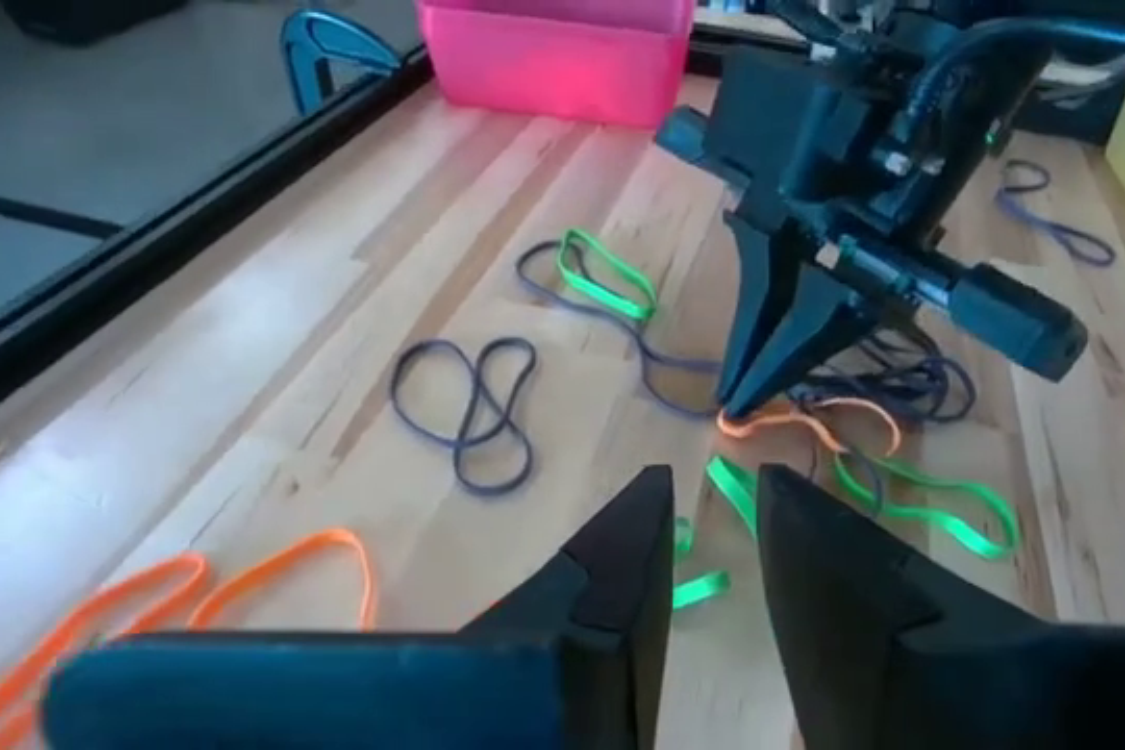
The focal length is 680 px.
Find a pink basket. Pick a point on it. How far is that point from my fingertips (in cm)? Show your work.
Where the fingertips would meet: pixel (723, 498), depth ≈ 11.0 cm
Pink basket: pixel (565, 59), depth ≈ 44.7 cm
Forward = object depth - fingertip depth = 44.7 - 11.0 = 33.7 cm
Right of the fingertips ≈ -7.3 cm
Down from the fingertips ≈ -23.3 cm
Straight-line distance = √(forward² + right² + down²) = √(33.7² + (-7.3)² + (-23.3)²) = 41.6 cm
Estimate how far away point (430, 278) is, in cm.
33.9
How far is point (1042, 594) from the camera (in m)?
0.238
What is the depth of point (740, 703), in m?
0.204
